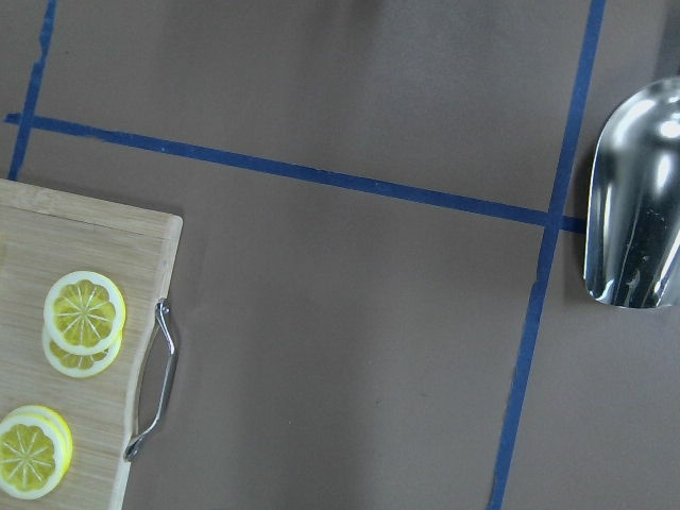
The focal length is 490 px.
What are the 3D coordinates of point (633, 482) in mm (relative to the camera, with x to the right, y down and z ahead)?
(200, 157, 334)

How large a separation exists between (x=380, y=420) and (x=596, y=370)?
15.3cm

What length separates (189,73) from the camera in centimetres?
36.8

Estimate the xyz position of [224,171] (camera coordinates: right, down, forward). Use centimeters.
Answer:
(-8.6, -6.1, 36.4)

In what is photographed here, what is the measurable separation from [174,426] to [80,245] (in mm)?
148

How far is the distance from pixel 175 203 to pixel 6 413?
0.640 feet

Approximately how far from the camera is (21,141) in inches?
14.87

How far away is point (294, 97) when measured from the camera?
36.1cm

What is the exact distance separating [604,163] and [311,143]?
0.641 feet

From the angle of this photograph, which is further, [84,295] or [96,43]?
[96,43]

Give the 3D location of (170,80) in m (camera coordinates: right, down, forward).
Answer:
(-0.128, -0.130, 0.369)

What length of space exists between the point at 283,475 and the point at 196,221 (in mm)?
196

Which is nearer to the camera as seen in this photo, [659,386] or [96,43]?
[659,386]

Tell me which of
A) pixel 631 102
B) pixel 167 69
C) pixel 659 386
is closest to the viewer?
pixel 631 102

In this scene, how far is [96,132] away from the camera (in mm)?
373

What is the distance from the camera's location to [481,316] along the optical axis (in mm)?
346

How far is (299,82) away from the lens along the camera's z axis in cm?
36.1

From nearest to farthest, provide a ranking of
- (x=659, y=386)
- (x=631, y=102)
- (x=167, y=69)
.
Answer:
1. (x=631, y=102)
2. (x=659, y=386)
3. (x=167, y=69)

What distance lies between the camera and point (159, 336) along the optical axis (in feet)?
1.181

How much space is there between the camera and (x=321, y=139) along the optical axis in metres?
0.358

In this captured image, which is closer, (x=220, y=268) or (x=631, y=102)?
(x=631, y=102)

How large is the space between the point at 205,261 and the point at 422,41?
0.737 feet

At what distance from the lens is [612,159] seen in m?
0.311
